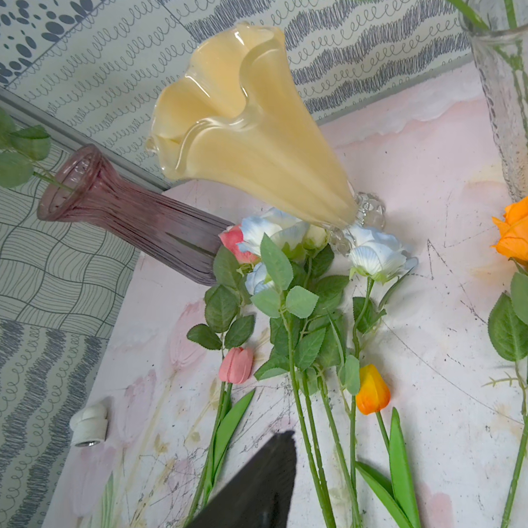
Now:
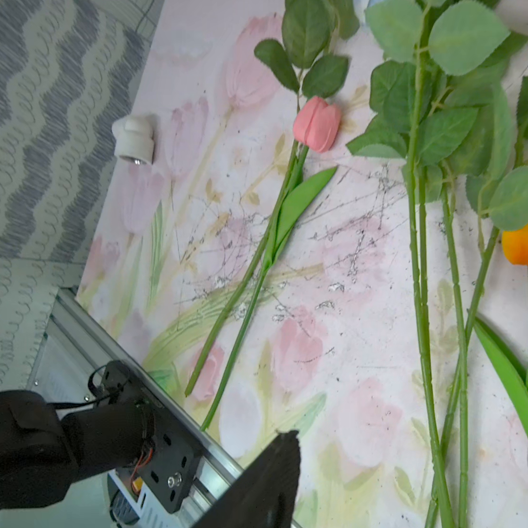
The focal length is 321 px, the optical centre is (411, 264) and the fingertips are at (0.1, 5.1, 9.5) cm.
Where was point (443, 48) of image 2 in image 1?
[294, 307]
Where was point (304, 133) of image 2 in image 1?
[226, 375]
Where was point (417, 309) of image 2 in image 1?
[315, 475]
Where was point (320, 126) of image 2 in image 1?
[237, 366]
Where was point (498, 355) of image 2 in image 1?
[375, 485]
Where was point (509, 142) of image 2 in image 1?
[349, 338]
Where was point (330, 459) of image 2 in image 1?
out of view
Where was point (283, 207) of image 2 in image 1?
[217, 435]
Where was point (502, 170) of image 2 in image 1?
[344, 358]
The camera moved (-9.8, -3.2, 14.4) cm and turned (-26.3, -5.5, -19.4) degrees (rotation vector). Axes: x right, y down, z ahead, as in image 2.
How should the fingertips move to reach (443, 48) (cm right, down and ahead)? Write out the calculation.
Match in image 1: (294, 307)
Lens distortion: small
With the camera's turn undone = (294, 307) rotated by (26.3, 5.5, 19.4) degrees = (339, 120)
Shift in x = 339 - 443 = -104 px
Pixels from centre = 339 - 411 = -72 px
Depth = (focal length × move right - pixels from centre × move ahead) / shift = (321 × (-9.8) - (-72) × 14.4) / (-104) = (-3145.8 - (-1036.8)) / (-104) = -2109 / (-104) = 20.3 cm
Right of the camera ≈ 2.1 cm
Down from the camera ≈ -12.7 cm
From the fingertips = (right, down, depth) - fingertips = (2.1, -12.7, 20.3) - (0.1, 5.1, 9.5) = (2.0, -17.8, 10.8) cm
If I closed now, would that point be between the fingertips? no
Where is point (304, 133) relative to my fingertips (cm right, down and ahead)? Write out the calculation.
Match in image 1: (226, 375)
Lens distortion: small
With the camera's turn undone = (226, 375) rotated by (26.3, 5.5, 19.4) degrees = (266, 166)
Shift in x = 266 - 304 = -38 px
Pixels from centre = 266 - 411 = -145 px
Depth = (focal length × move right - pixels from centre × move ahead) / shift = (321 × (-9.8) - (-145) × 14.4) / (-38) = (-3145.8 - (-2088)) / (-38) = -1057.8 / (-38) = 27.8 cm
Right of the camera ≈ -9.3 cm
Down from the camera ≈ -10.6 cm
From the fingertips = (right, down, depth) - fingertips = (-9.3, -10.6, 27.8) - (0.1, 5.1, 9.5) = (-9.4, -15.7, 18.3) cm
If I closed now, would that point be between the fingertips? no
